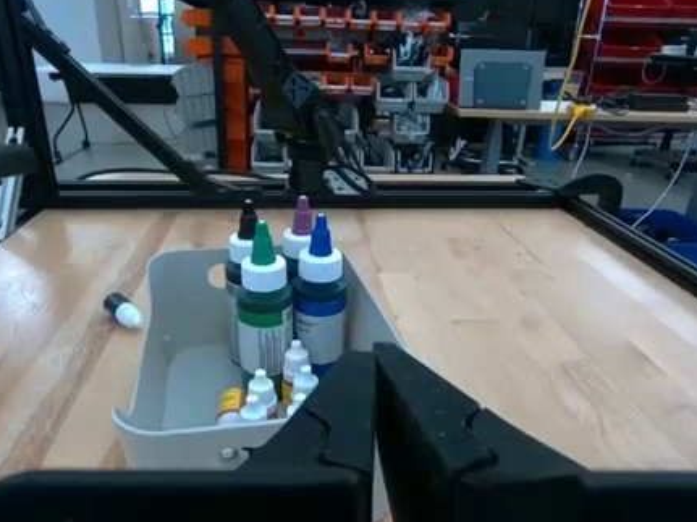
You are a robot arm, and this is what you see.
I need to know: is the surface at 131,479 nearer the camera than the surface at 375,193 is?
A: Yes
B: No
A
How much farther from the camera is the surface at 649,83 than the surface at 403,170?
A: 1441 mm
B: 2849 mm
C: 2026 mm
A
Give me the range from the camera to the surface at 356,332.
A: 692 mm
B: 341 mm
B
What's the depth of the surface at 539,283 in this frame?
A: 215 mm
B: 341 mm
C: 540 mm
C
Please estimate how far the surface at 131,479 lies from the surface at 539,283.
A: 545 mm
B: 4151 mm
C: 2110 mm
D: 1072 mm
A
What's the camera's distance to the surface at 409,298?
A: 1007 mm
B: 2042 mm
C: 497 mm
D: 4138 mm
C
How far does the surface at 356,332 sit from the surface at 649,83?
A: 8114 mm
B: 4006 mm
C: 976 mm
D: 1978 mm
B
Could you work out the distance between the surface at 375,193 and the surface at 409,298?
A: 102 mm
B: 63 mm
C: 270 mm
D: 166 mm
C
